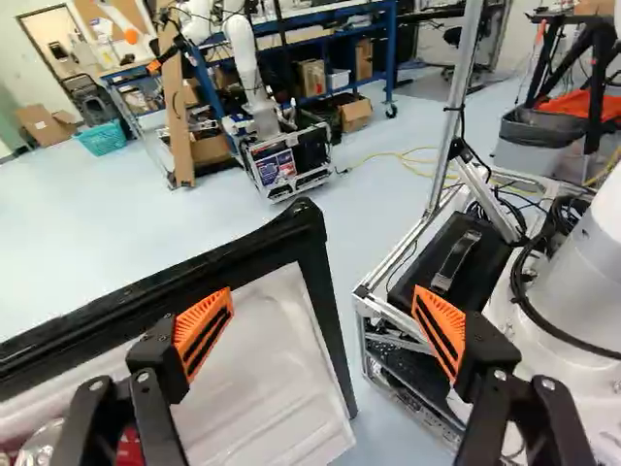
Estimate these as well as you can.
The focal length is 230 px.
how far between the spot at pixel 140,428 and the spot at pixel 396,181
Answer in m.
Answer:
Around 1.79 m
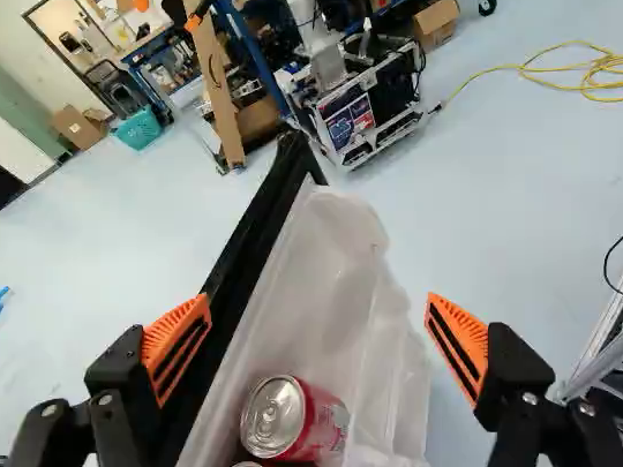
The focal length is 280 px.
how far between the spot at pixel 500,206 and the spot at pixel 225,100
Answer in m.
Answer:
Around 1.72 m
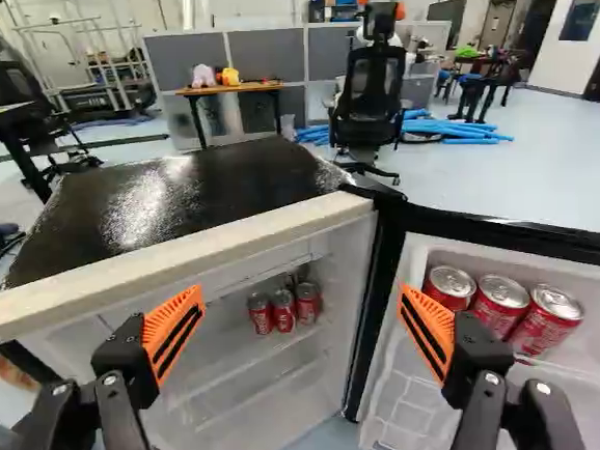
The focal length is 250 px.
how far between the spot at pixel 465,152 and the spot at pixel 112,385
Answer in m.
Answer:
Around 3.35 m
